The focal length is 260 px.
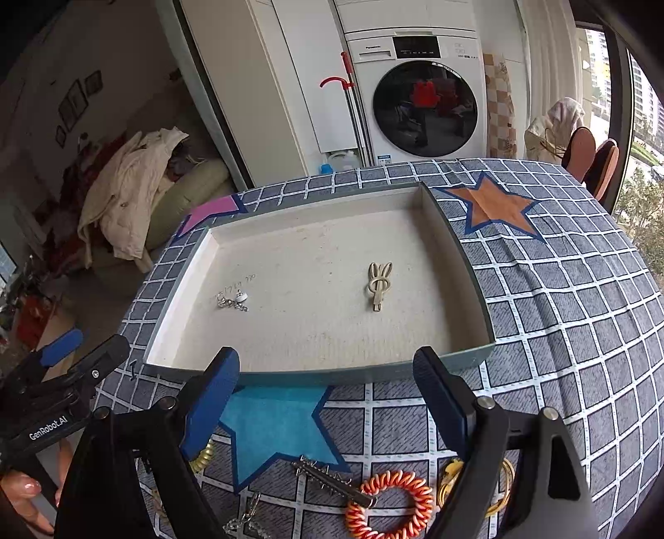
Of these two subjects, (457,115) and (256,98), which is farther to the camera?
(457,115)

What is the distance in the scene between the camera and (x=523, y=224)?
0.764 feet

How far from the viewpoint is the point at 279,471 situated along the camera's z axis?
14.2 centimetres

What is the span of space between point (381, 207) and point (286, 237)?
12.3 cm

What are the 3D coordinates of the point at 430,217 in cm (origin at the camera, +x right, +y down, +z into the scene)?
(11.5, -7.2, 25.8)

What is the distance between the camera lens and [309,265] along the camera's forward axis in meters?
0.265

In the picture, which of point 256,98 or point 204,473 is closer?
point 204,473

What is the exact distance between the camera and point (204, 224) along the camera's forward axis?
42.0 cm

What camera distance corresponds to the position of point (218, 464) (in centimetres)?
15.1

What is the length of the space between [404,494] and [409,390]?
7.6 centimetres

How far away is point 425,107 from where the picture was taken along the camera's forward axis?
88.4cm

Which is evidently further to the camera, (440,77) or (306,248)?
(440,77)

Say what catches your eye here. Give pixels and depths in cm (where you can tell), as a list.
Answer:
- tall white cabinet [291, 83]: 85.3 cm
- grey-blue checked cloth [581, 311]

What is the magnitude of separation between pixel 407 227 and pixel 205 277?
25.5 cm

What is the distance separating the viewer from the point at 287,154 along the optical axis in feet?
3.095

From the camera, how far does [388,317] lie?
203 mm

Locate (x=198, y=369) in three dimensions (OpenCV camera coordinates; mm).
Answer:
(-122, 82, 214)

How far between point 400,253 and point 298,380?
0.515 feet
